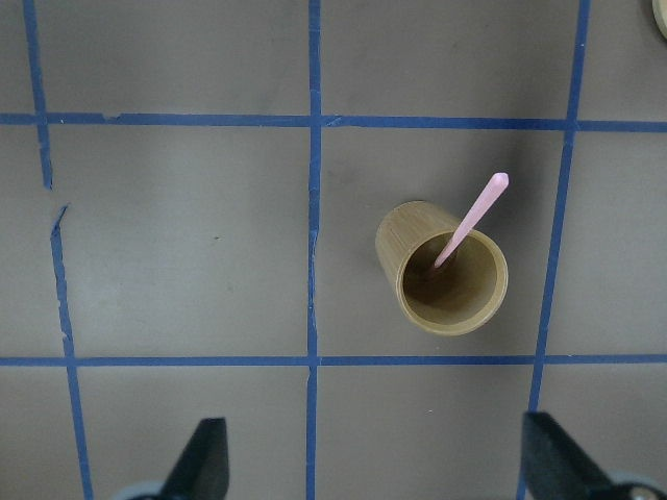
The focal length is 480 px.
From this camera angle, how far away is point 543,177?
1.501 ft

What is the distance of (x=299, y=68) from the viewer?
0.43 meters

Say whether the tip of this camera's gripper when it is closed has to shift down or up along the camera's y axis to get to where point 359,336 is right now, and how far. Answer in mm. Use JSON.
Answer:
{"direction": "down", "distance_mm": 31}

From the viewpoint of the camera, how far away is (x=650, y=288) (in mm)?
490

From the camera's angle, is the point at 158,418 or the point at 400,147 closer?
the point at 400,147

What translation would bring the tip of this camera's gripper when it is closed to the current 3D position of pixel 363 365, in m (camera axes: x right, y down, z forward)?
(0.017, 0.061, 0.340)

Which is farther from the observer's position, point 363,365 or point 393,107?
point 363,365

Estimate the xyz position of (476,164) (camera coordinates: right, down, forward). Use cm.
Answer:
(13.2, -8.0, 45.2)

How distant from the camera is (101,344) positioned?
48.4cm

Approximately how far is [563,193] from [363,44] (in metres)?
0.23

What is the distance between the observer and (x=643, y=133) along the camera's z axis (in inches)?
17.73

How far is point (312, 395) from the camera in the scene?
1.661 feet

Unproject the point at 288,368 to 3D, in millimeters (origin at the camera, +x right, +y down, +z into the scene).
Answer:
(-49, 121, 498)

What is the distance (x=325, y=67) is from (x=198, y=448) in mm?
370

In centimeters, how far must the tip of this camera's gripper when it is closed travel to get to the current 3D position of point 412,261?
30.6

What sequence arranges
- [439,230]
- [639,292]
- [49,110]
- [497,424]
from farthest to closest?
[497,424] > [639,292] > [49,110] > [439,230]

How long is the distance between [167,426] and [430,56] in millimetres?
449

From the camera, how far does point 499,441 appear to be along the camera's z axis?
1.734 ft

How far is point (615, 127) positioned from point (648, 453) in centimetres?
36.6

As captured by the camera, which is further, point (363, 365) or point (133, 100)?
point (363, 365)

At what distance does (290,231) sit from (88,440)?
1.025 feet

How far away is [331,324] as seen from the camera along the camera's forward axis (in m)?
0.49

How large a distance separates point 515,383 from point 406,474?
0.16m

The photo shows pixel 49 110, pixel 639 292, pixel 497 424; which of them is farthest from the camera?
pixel 497 424

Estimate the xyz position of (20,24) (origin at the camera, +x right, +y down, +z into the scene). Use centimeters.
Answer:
(-26.9, -19.3, 40.9)

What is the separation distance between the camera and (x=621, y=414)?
0.53 metres

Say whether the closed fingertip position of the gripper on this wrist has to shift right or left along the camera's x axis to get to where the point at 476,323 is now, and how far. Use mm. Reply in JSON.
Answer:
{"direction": "right", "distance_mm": 90}
